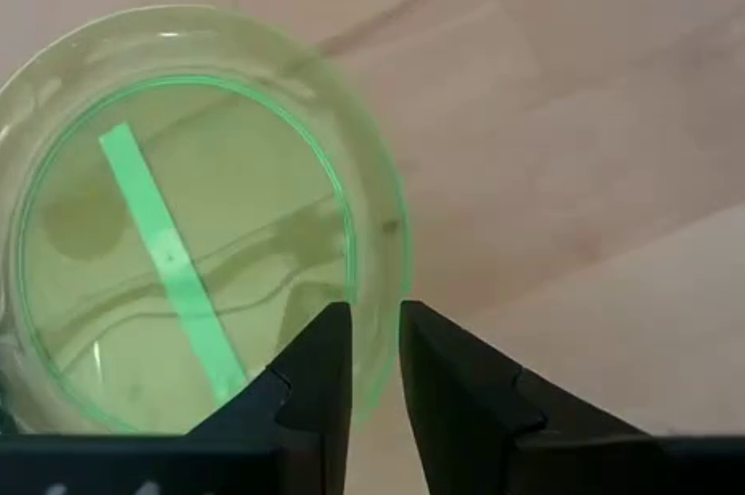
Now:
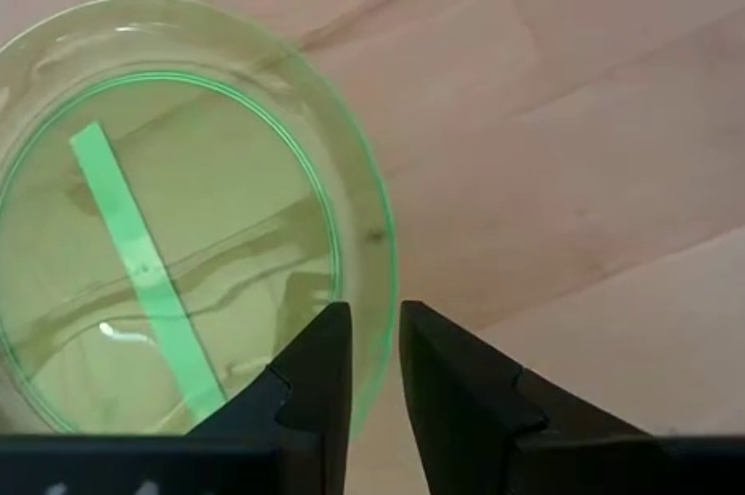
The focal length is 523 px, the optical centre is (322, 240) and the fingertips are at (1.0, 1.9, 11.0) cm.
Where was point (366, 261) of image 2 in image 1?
[381, 252]
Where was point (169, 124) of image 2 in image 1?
[196, 124]
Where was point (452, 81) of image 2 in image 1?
[458, 84]
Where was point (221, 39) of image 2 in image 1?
[248, 46]
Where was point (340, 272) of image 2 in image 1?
[355, 266]
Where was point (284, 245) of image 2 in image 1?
[304, 240]
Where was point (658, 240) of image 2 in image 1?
[641, 229]
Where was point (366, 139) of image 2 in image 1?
[382, 138]
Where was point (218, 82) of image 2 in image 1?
[243, 86]
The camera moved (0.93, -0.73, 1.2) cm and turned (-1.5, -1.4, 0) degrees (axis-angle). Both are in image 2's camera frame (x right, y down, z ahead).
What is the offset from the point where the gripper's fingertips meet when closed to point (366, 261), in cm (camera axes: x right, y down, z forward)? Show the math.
Same point in image 1: (381, 252)
Lens distortion: small
With the camera's turn undone = (381, 252) rotated by (1.5, 1.4, 0) degrees = (394, 238)
Parallax in x = 394 - 366 = 28 px
Pixels from centre = 394 - 322 = 72 px
Depth = (focal length × move right - pixels from centre × move ahead) / parallax = (523 × 0.93 - 72 × 1.2) / 28 = (486.39 - 86.4) / 28 = 399.99 / 28 = 14.3 cm
Right of the camera = (x - centre x) × depth / focal length = (366 - 322) × 14.3 / 523 = 1.2 cm
Down from the camera = (y - centre y) × depth / focal length = (261 - 240) × 14.3 / 523 = 0.6 cm
From the fingertips = (right, down, depth) - fingertips = (1.2, 0.6, 14.3) - (1.0, 1.9, 11.0) = (0.2, -1.3, 3.3) cm
Would closing now pinch that exact spot? no
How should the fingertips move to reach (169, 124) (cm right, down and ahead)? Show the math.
Same point in image 1: (196, 124)
Lens distortion: small
With the camera's turn undone = (196, 124) rotated by (1.5, 1.4, 0) degrees = (209, 110)
Parallax in x = 209 - 169 = 40 px
Pixels from centre = 209 - 322 = -113 px
Depth = (focal length × move right - pixels from centre × move ahead) / parallax = (523 × 0.93 - (-113) × 1.2) / 40 = (486.39 - (-135.6)) / 40 = 621.99 / 40 = 15.5 cm
Right of the camera = (x - centre x) × depth / focal length = (169 - 322) × 15.5 / 523 = -4.5 cm
Down from the camera = (y - centre y) × depth / focal length = (124 - 240) × 15.5 / 523 = -3.4 cm
From the fingertips = (right, down, depth) - fingertips = (-4.5, -3.4, 15.5) - (1.0, 1.9, 11.0) = (-5.5, -5.3, 4.5) cm
Would closing now pinch that exact spot? no
